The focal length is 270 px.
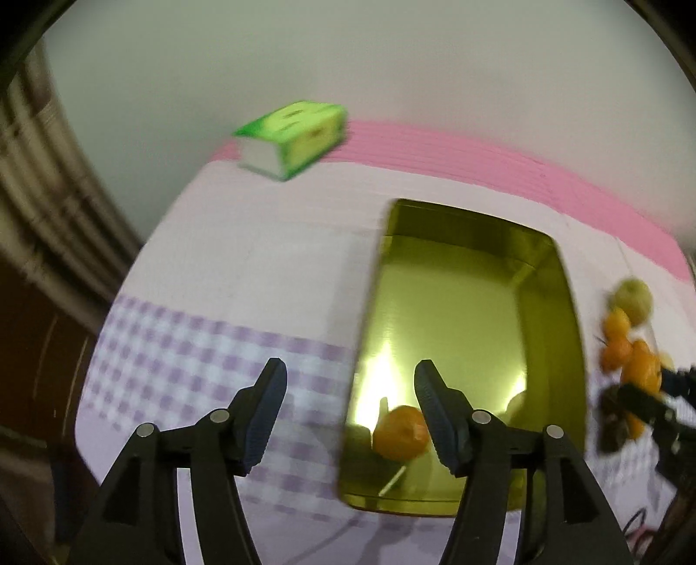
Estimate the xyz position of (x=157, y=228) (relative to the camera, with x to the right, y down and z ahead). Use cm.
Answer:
(-25.5, -8.8, 28.2)

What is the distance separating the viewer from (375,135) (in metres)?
0.37

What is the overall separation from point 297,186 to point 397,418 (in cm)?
27.8

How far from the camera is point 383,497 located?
14.8 cm

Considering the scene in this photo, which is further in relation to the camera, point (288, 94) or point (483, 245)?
point (288, 94)

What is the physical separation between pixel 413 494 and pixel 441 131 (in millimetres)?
503

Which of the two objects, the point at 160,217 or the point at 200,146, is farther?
the point at 160,217

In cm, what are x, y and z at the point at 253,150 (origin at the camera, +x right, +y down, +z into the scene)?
(-12.6, -18.9, 29.8)

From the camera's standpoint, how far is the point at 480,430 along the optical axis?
0.07 metres

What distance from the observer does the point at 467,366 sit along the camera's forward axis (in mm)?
197

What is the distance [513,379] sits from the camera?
0.19 metres

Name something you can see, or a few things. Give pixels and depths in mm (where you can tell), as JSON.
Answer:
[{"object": "pink band", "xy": [479, 152]}, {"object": "shiny gold rectangular metal tin", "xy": [457, 304], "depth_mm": 224}, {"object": "bright green rectangular tissue box", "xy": [292, 139], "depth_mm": 277}]

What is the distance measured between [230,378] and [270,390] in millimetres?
122

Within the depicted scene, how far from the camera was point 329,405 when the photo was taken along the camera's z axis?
7.25 inches

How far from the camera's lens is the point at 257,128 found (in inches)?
11.07

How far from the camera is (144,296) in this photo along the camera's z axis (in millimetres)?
231

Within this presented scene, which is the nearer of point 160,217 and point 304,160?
point 304,160

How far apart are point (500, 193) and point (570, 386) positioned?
26.8cm
